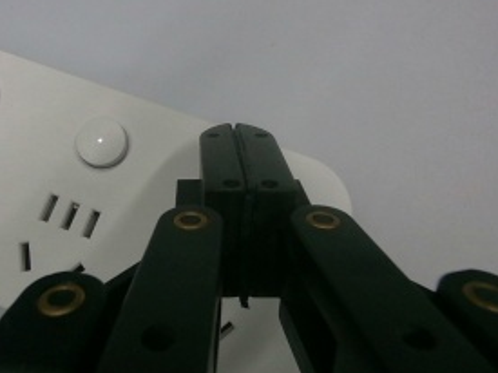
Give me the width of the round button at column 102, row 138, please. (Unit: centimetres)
1.5
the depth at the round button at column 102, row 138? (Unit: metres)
0.113
